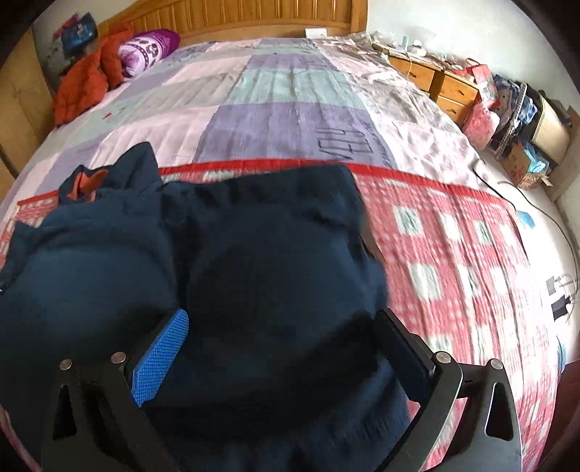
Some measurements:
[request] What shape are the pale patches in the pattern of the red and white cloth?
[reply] Roughly square
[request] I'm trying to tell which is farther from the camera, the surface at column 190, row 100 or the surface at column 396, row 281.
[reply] surface at column 190, row 100
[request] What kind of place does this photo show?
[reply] It shows a bedroom, with a bed filling much of the view.
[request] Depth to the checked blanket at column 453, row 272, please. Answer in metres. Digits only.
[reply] 0.199
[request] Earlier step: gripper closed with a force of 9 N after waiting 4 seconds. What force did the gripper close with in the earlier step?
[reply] 9 N
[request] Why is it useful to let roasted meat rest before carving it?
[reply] Resting helps the meat keep more of its juices when it is cut.
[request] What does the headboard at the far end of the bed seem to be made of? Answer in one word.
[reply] Wood
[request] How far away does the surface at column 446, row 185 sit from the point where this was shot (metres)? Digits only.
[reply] 0.277
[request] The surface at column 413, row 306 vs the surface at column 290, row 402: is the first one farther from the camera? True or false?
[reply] true
